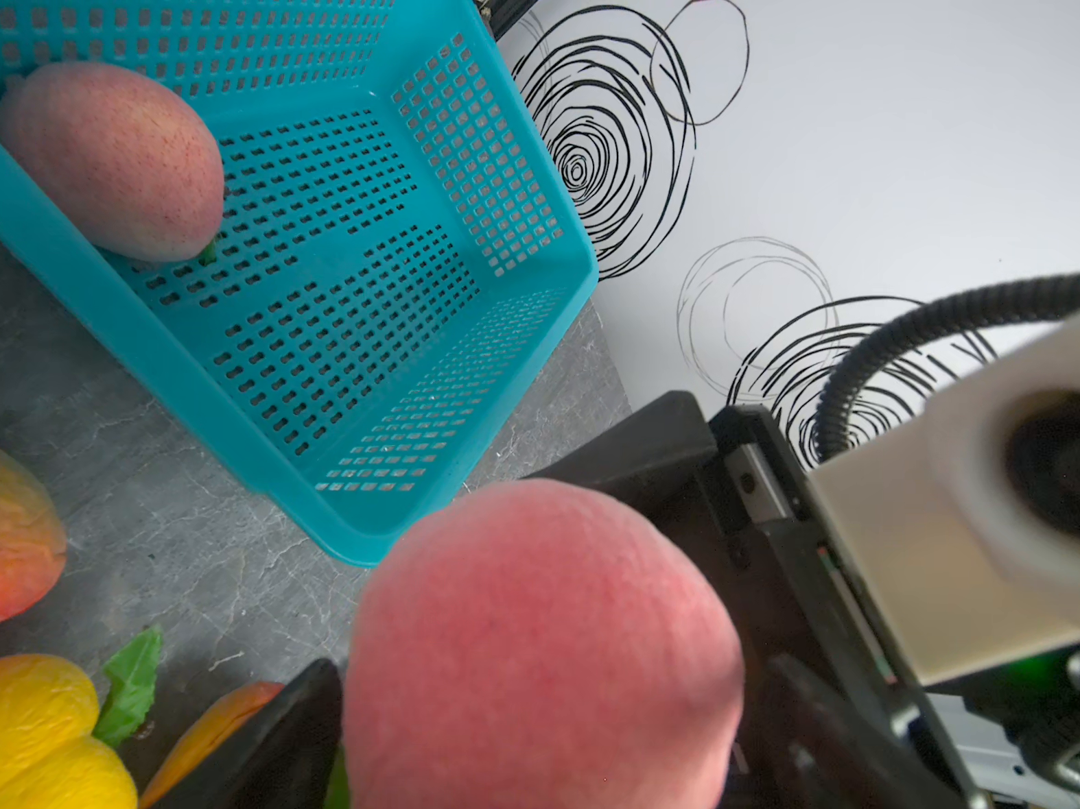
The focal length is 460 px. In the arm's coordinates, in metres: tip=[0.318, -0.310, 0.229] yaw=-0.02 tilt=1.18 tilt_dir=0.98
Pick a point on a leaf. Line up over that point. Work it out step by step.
Leaf: at (130, 670)
Going straight down, the gripper lands at: (182, 655)
Offset right in the image ≈ -0.031 m
Offset up in the image ≈ -0.004 m
Image right, in the arm's axes = (cos(yaw), sin(yaw)) = (cos(-0.02), sin(-0.02)) = (1.000, -0.020)
Image up, in the arm's axes = (-sin(yaw), cos(yaw)) = (0.020, 1.000)
Move = offset right × image right + offset up × image up = -0.031 × (1.000, -0.020) + (-0.004) × (0.020, 1.000) = (-0.031, -0.003) m
Goal = tip + move = (0.318, -0.310) + (-0.031, -0.003) = (0.287, -0.313) m
Length of the move = √((-0.031)² + (-0.003)²) = 0.031 m
Lined up to begin with (within 0.02 m)? 0.031 ≥ 0.02, so no
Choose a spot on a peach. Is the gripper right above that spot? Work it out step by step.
Peach: at (542, 695)
Going straight down, the gripper lands at: (182, 655)
Offset right in the image ≈ -0.027 m, ignoring height (the point only appears right of the landing spot because of the viewpoint)
Offset up in the image ≈ -0.001 m
Image right, in the arm's axes = (cos(yaw), sin(yaw)) = (cos(-0.02), sin(-0.02)) = (1.000, -0.020)
Image up, in the arm's axes = (-sin(yaw), cos(yaw)) = (0.020, 1.000)
Move = offset right × image right + offset up × image up = -0.027 × (1.000, -0.020) + (-0.001) × (0.020, 1.000) = (-0.027, 0.000) m
Goal = tip + move = (0.318, -0.310) + (-0.027, 0.000) = (0.291, -0.310) m
Length of the move = √((-0.027)² + 0.000²) = 0.027 m
Lined up (within 0.02 m)? 0.027 ≥ 0.02, so no
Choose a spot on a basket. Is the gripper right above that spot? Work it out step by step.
Basket: at (345, 355)
Going straight down, the gripper lands at: (182, 655)
Offset right in the image ≈ 0.046 m
Offset up in the image ≈ 0.174 m
Image right, in the arm's axes = (cos(yaw), sin(yaw)) = (cos(-0.02), sin(-0.02)) = (1.000, -0.020)
Image up, in the arm's axes = (-sin(yaw), cos(yaw)) = (0.020, 1.000)
Move = offset right × image right + offset up × image up = 0.046 × (1.000, -0.020) + 0.174 × (0.020, 1.000) = (0.049, 0.173) m
Goal = tip + move = (0.318, -0.310) + (0.049, 0.173) = (0.367, -0.137) m
Length of the move = √(0.049² + 0.173²) = 0.180 m
Lined up (within 0.02 m)? 0.180 ≥ 0.02, so no
